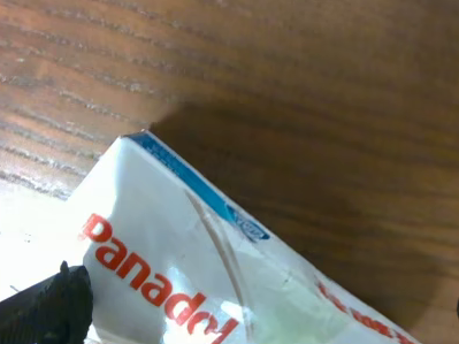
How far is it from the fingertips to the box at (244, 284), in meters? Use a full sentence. The straight-line distance between the gripper tips and the box at (244, 284) is 0.009 m.
